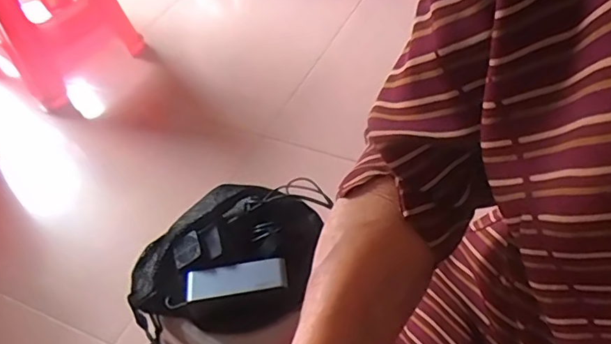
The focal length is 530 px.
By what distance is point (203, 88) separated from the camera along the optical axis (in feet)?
6.363

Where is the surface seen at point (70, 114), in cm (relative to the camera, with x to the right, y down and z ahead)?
(-71.5, -17.3, 167.6)

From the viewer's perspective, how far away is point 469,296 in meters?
0.397

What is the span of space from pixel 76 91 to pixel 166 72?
0.307 m

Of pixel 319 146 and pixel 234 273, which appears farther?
pixel 319 146

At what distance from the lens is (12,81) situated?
2.002m

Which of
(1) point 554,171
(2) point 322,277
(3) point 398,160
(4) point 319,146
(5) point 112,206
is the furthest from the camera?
(5) point 112,206

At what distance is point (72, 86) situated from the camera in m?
1.600

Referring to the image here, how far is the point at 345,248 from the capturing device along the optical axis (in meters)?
0.282

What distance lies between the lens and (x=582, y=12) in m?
0.200

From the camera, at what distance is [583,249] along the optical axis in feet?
0.734

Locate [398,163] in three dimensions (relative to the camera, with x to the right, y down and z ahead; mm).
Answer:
(54, -5, 307)

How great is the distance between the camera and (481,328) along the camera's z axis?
1.250 ft

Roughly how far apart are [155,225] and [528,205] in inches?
61.02

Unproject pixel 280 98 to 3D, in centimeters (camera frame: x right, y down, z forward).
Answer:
(-10.0, -30.1, 220.2)

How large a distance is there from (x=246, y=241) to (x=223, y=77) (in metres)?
1.369

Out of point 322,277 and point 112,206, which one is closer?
point 322,277

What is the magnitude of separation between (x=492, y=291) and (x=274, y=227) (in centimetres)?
40.2

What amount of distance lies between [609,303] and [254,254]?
1.756 ft

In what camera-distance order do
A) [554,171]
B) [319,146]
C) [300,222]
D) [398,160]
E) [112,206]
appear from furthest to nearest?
1. [112,206]
2. [319,146]
3. [300,222]
4. [398,160]
5. [554,171]

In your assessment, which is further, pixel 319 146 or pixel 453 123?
pixel 319 146

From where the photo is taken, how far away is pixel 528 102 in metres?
0.233

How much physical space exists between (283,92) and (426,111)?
1938 millimetres
